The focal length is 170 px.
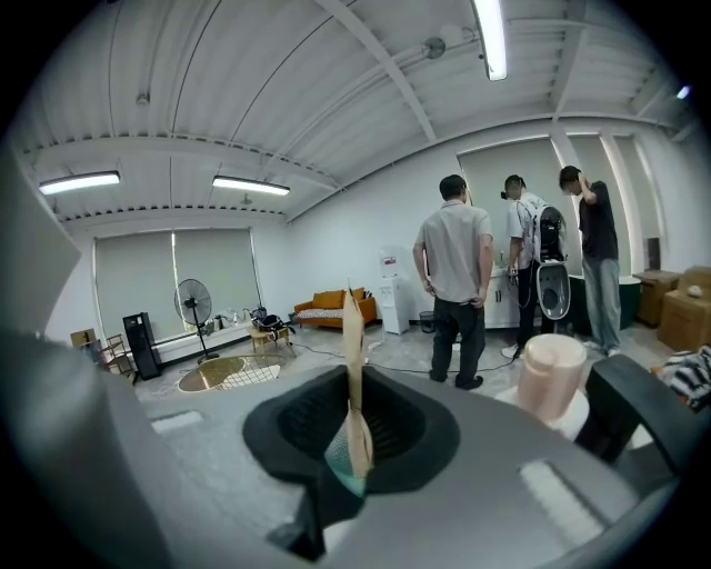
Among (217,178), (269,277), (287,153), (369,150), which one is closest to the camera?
(217,178)

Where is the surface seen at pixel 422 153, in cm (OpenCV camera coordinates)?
(105.4, -208.1, 219.3)

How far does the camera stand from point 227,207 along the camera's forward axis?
2.94 meters

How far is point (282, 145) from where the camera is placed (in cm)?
165.2

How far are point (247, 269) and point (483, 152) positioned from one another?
5.12 m

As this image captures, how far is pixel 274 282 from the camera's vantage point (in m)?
3.97

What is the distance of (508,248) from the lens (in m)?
1.82

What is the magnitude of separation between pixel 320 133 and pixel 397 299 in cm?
255.1

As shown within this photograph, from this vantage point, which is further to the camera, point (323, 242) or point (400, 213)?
point (323, 242)

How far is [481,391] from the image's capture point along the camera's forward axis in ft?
3.23

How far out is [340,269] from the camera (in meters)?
3.47

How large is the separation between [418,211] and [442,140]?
114.5 cm

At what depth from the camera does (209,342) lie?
257.2cm

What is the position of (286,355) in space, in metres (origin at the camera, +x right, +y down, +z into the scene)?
(-1.082, 1.093, 2.336)

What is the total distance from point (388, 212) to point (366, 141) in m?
1.19

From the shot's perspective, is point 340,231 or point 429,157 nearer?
point 429,157

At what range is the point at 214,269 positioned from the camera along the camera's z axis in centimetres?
301.9
